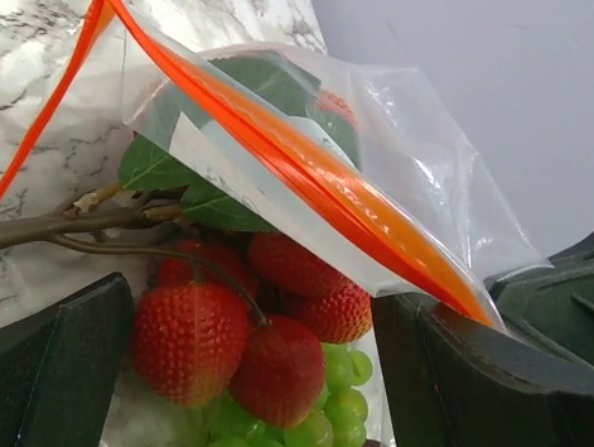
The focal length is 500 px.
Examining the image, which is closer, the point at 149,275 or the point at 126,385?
the point at 126,385

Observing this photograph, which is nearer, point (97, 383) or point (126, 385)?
point (97, 383)

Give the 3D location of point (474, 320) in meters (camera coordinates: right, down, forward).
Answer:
(0.038, 0.021, 0.107)

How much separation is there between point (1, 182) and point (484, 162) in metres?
0.519

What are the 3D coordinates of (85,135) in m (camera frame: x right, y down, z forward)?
(-0.077, -0.032, 0.176)

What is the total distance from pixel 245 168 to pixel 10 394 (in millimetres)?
60

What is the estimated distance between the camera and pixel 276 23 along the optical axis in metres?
0.426

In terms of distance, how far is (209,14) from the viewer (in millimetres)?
304

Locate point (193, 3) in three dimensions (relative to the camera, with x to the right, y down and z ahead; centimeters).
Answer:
(-6.1, -13.0, 28.8)

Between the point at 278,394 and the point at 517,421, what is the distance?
10.3 centimetres

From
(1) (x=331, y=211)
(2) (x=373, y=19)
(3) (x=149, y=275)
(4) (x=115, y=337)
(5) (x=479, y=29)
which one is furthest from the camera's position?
(2) (x=373, y=19)

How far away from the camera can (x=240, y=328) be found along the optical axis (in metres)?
0.153

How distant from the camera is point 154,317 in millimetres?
143

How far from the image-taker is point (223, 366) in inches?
5.81

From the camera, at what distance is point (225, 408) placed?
0.169 m

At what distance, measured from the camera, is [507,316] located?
0.188 meters

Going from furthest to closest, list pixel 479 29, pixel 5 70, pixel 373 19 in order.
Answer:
pixel 373 19, pixel 479 29, pixel 5 70

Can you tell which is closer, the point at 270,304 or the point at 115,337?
the point at 115,337

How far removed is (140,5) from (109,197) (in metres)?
0.125

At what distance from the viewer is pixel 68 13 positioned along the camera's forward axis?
18.7cm

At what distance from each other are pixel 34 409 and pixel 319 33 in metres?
0.540

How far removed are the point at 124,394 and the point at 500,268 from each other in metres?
0.151

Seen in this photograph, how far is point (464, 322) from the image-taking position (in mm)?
101
